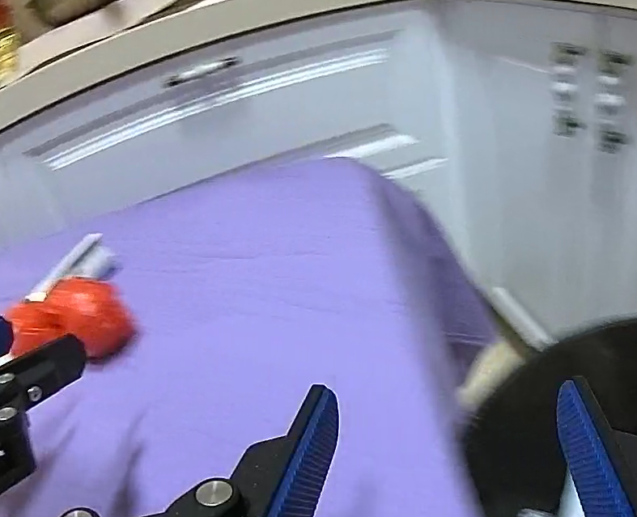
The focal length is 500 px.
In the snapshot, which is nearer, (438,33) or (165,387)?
(165,387)

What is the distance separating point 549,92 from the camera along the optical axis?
576 millimetres

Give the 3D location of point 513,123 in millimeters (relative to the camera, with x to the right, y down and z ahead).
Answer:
(285, -207, 688)

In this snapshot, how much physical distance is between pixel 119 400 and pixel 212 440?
0.073m

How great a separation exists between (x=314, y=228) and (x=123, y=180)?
57.1 cm

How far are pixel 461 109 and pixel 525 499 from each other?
2.353ft

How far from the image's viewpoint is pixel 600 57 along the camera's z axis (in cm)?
45.5

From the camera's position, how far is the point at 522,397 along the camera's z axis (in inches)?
11.52

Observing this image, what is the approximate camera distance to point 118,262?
1.282 feet

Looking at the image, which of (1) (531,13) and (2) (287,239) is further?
(1) (531,13)

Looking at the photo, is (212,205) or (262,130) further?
(262,130)

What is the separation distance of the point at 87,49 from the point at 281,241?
0.574m

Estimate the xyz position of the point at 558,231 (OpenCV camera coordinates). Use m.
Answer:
(0.350, -0.041, 0.671)

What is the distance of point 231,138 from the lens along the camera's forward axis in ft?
2.678

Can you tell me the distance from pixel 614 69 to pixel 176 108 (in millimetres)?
642

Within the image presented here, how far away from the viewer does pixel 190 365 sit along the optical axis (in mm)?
260

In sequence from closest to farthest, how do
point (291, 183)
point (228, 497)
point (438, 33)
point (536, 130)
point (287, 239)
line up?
1. point (228, 497)
2. point (287, 239)
3. point (291, 183)
4. point (536, 130)
5. point (438, 33)

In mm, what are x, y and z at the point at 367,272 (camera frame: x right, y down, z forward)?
(29, 8, 294)

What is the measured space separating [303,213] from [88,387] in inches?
7.89

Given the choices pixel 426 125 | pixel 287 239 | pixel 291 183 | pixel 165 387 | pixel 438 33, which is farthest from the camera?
pixel 426 125

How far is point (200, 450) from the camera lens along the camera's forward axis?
209 millimetres

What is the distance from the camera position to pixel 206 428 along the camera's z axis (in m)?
0.219

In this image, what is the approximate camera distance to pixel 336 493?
0.174 metres
